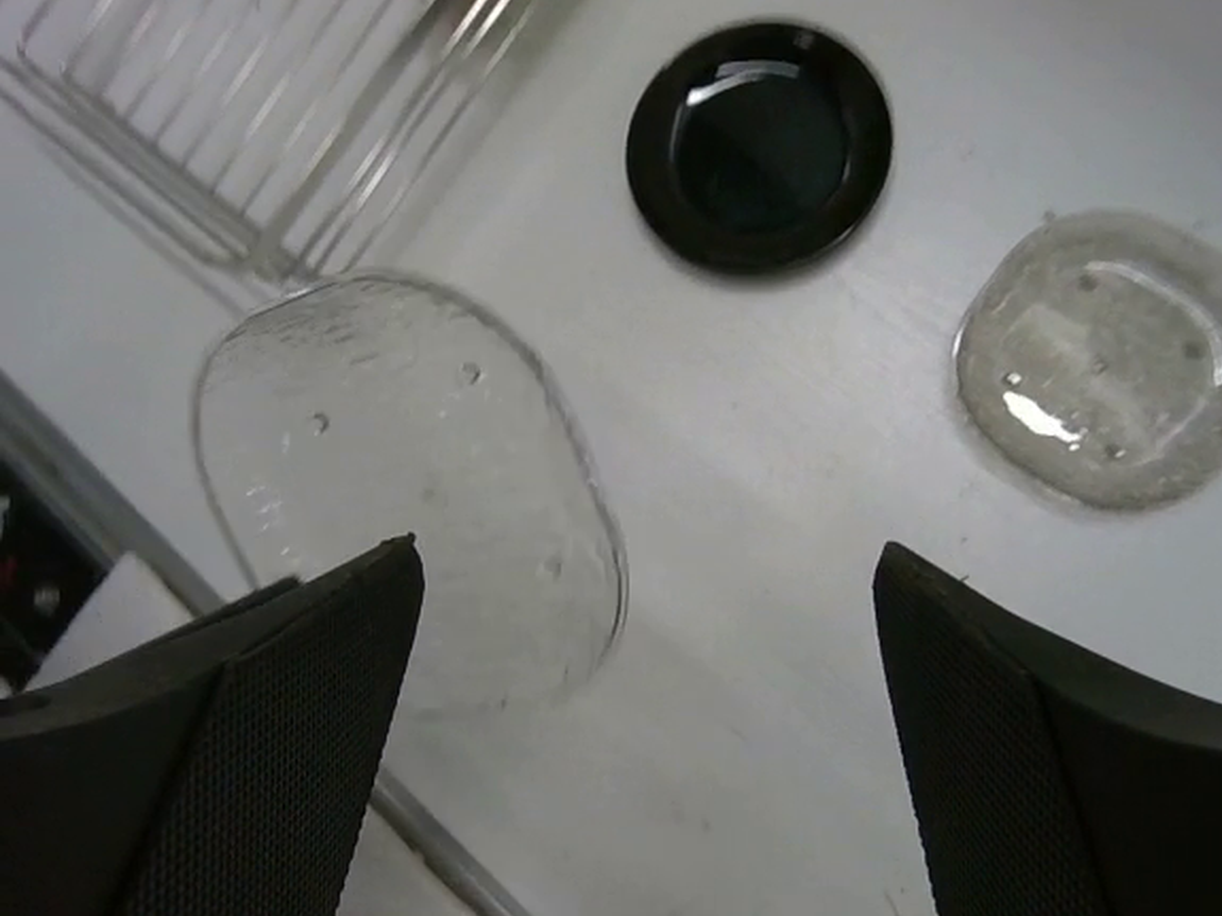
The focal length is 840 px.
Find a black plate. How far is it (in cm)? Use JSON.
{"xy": [761, 132], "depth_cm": 47.7}
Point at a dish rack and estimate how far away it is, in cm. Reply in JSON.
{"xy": [262, 100], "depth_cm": 56.1}
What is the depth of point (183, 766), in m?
0.078
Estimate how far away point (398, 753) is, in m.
0.492
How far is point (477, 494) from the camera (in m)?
0.499
